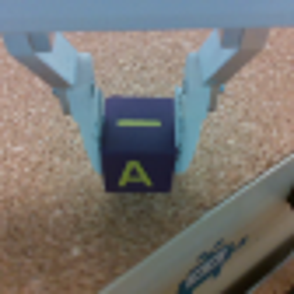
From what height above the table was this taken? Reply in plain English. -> The lens's height over the table is 182 mm.
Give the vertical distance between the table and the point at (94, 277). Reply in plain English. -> Relative to the table, the height of the point at (94, 277) is 0 mm.
